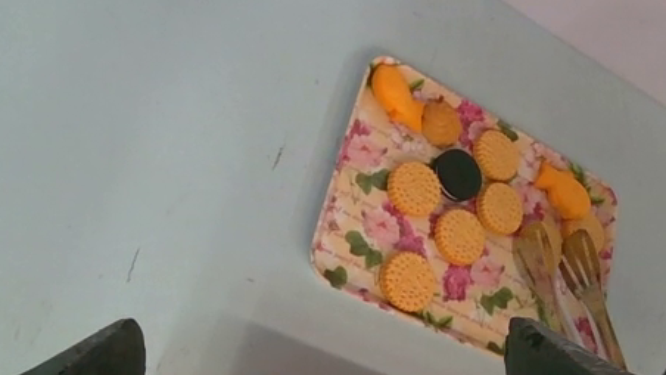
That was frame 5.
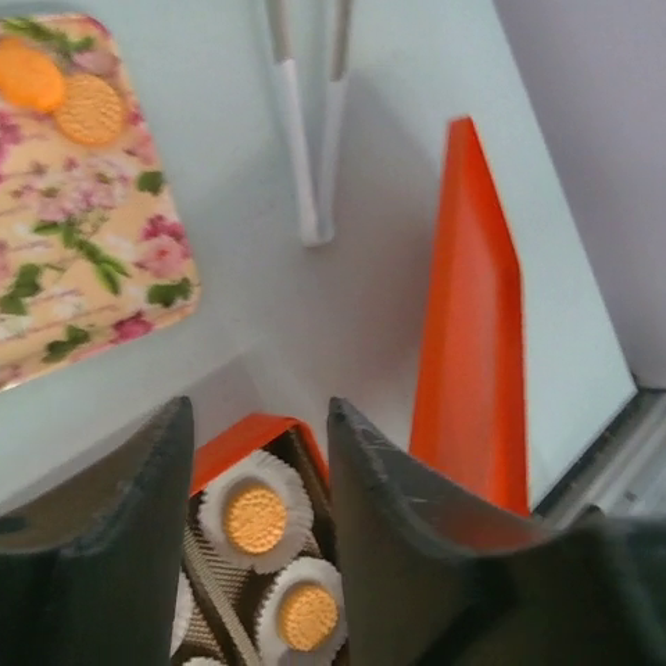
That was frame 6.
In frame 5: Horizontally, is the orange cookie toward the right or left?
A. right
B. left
A. right

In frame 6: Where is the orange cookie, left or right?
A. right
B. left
B. left

